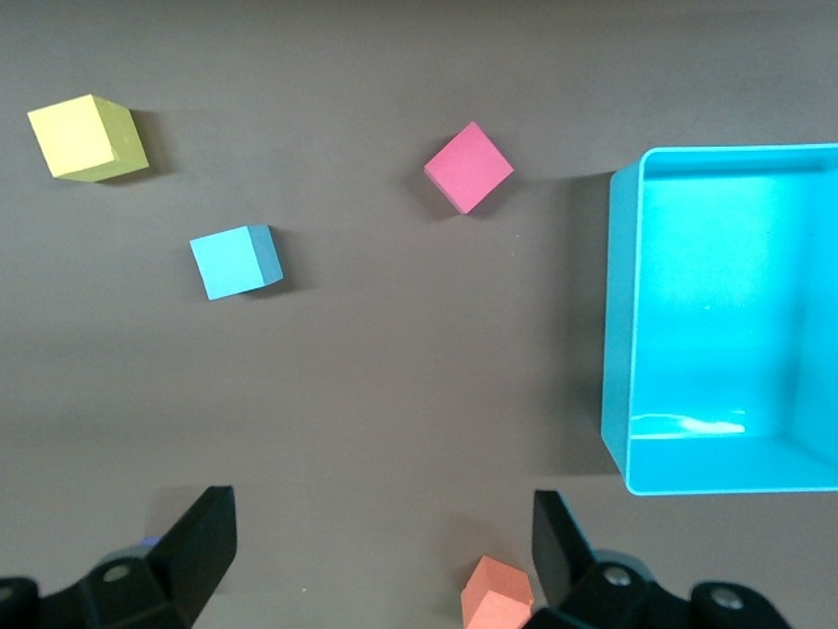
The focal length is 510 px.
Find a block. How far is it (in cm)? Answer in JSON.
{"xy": [85, 134], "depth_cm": 46.0}
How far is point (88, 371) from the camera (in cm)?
57.1
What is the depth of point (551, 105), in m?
0.514
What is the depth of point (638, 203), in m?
0.440
